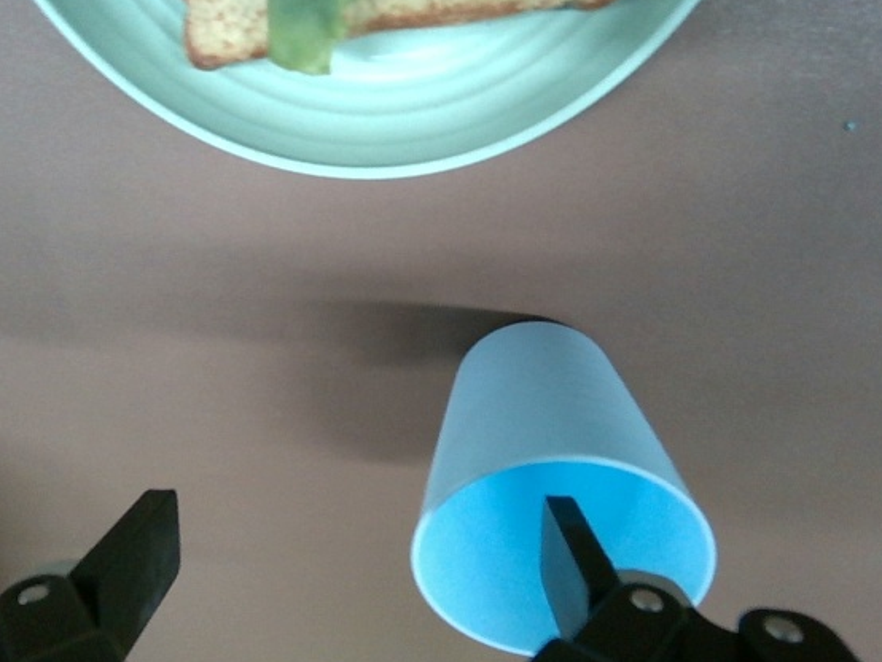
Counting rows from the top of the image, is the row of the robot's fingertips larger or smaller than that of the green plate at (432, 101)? larger
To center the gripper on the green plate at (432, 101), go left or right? right
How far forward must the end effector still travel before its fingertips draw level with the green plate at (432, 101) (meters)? 0.026 m
